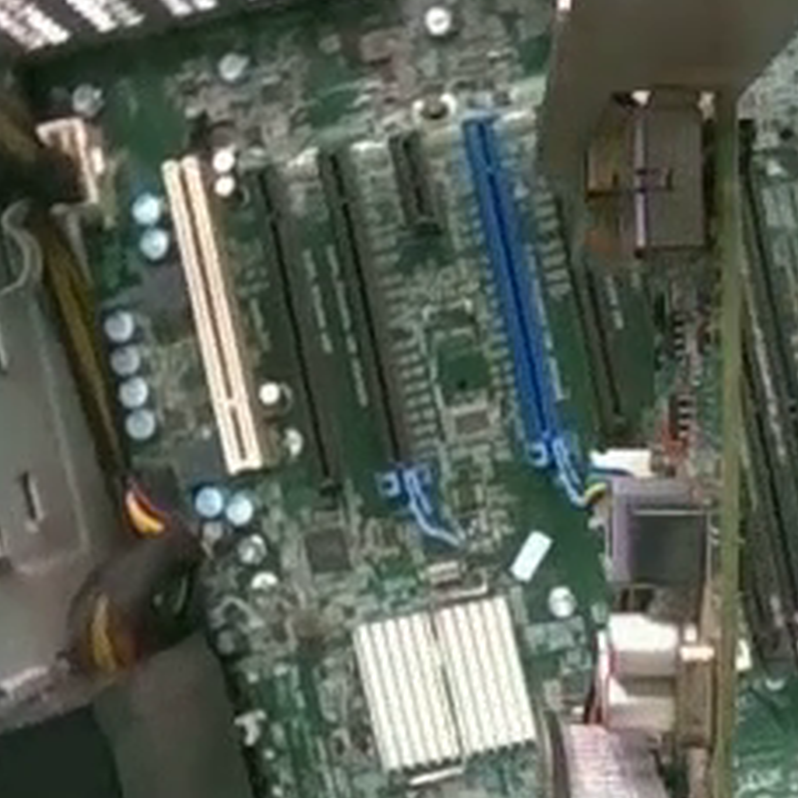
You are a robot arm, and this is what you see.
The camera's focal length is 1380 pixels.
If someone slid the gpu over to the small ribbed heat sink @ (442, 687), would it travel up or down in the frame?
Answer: Down
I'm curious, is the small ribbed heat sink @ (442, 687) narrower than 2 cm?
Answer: No
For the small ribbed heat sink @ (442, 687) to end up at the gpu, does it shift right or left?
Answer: Right
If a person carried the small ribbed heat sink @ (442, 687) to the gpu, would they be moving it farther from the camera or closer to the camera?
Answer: Closer
